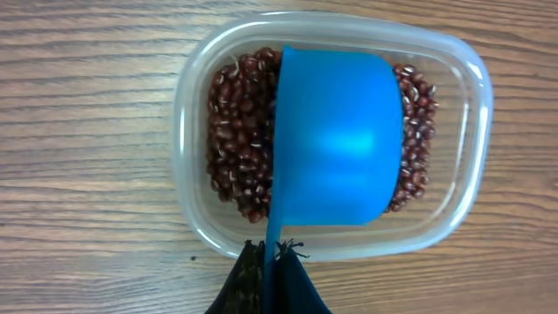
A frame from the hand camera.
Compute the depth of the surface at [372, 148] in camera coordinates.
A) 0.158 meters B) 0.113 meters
B) 0.113 meters
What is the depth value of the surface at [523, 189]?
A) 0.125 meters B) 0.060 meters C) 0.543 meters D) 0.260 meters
D) 0.260 meters
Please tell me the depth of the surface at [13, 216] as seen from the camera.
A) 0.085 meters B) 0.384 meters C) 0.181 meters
C) 0.181 meters
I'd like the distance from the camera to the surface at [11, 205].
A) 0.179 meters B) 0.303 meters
A) 0.179 meters
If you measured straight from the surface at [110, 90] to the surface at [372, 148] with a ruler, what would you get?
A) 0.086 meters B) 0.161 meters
B) 0.161 meters
